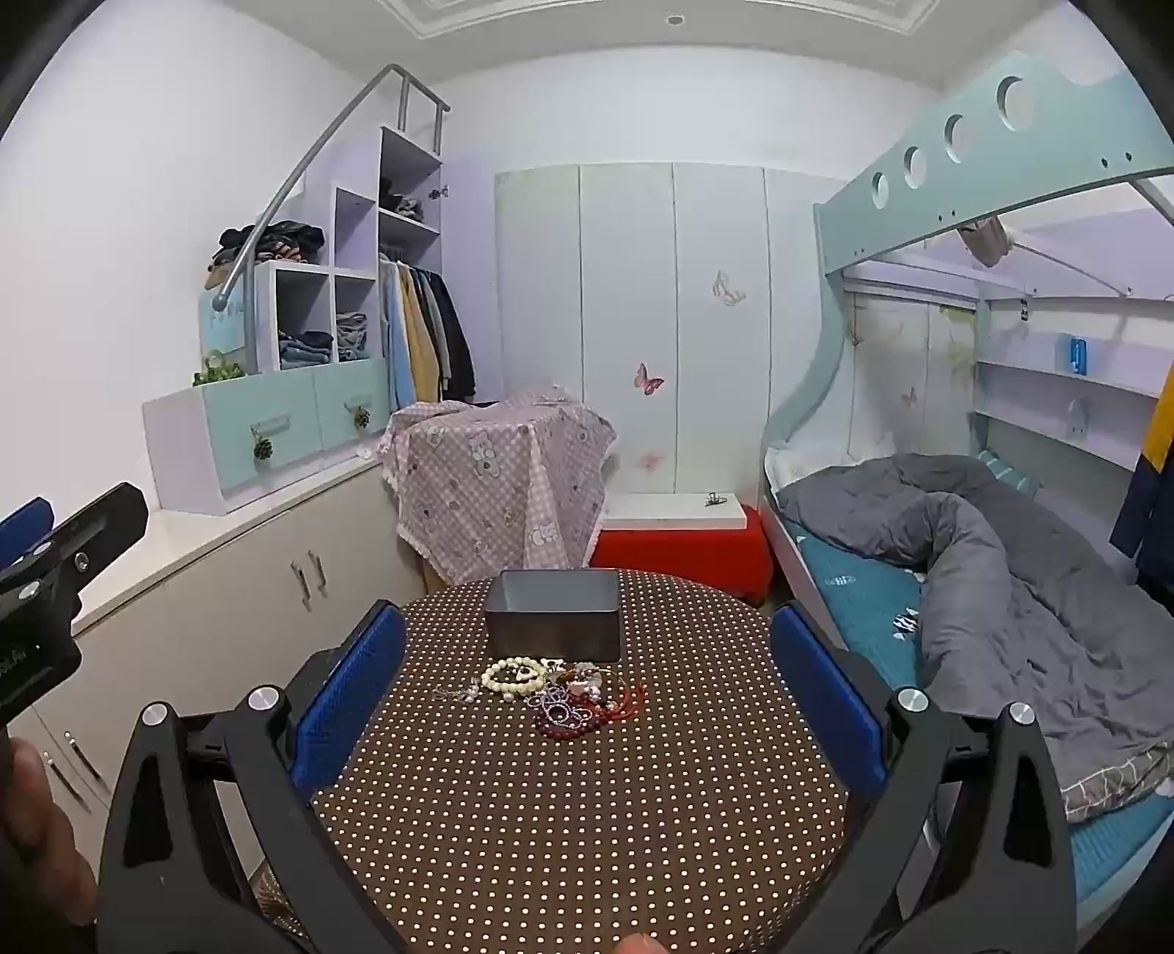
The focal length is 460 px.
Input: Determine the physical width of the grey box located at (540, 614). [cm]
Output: 13.8 centimetres.
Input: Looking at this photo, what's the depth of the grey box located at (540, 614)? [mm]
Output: 447 millimetres.
